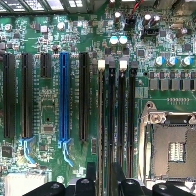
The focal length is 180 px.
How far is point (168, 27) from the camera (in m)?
0.18
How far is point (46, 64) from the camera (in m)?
0.18
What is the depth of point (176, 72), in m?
0.18
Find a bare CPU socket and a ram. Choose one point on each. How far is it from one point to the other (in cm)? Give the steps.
Bare CPU socket: pixel (176, 148), depth ≈ 18.3 cm
Ram: pixel (102, 125), depth ≈ 18.4 cm
Difference in the image plane ≈ 8.0 cm
Depth difference = 18.4 − 18.3 = 0.1 cm
Total distance = √(difference in the image plane² + depth difference²) = √(8.0² + 0.1²) = 8.0 cm
